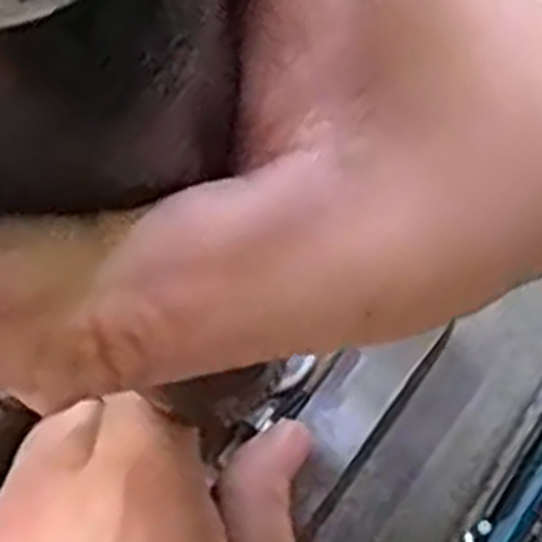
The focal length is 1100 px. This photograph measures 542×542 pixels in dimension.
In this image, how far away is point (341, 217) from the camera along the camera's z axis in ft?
0.402

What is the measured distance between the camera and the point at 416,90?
0.124 meters

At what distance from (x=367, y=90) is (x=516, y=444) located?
215 millimetres

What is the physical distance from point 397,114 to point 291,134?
0.53 inches

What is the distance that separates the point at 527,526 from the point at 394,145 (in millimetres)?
218

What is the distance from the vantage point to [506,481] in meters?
0.314

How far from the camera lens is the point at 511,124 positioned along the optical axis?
13.2 cm

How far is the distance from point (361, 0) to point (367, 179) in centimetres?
2.0

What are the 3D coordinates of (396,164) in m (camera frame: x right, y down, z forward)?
(0.014, -0.012, 0.125)

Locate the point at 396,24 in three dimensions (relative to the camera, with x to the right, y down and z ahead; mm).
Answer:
(14, -27, 122)

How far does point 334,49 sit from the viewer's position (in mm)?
119

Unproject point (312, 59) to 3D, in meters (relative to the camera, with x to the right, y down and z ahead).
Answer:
(0.005, -0.023, 0.118)

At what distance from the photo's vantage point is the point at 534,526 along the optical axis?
316 mm

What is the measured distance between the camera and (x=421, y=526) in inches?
12.07

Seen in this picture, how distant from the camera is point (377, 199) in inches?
4.90

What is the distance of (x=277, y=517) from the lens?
25.7cm
